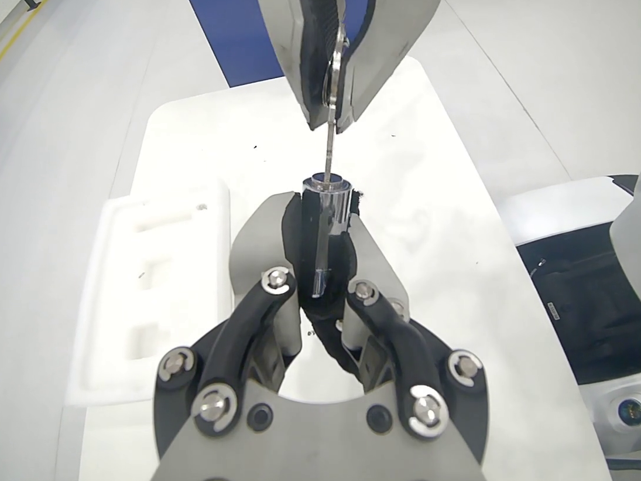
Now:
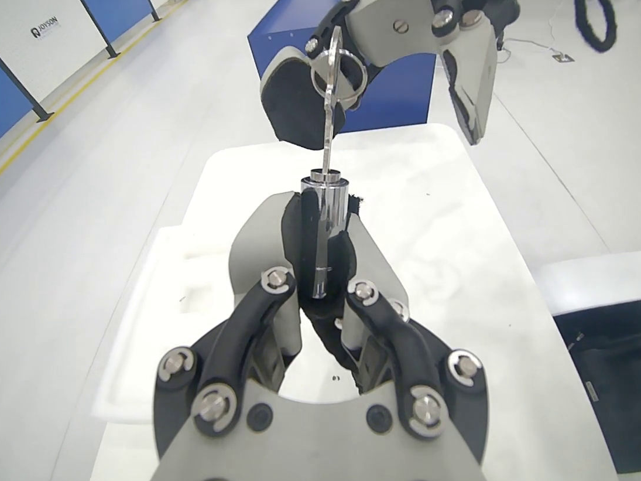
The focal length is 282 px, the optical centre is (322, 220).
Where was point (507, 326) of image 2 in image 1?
[474, 263]
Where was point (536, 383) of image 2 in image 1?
[502, 315]
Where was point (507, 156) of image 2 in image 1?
[473, 87]
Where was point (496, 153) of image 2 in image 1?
[461, 83]
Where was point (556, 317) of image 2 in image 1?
[519, 247]
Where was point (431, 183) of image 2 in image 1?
[396, 122]
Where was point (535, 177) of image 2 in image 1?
[501, 109]
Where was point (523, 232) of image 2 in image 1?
[489, 165]
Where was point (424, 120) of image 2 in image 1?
hidden
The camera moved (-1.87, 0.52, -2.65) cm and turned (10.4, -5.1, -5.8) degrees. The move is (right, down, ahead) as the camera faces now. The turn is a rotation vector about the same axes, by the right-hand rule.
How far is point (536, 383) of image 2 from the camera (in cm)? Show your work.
Same point in image 1: (502, 315)
Lens distortion: too large to triangulate
Depth ≈ 31.4 cm
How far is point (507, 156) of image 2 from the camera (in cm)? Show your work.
Same point in image 1: (473, 87)
Lens distortion: small
With the camera's turn undone = (473, 87) rotated by (-10.4, 5.1, 5.8) degrees = (506, 156)
Shift in x = 506 - 507 = -1 px, too small to triangulate
Depth ≈ 142.6 cm
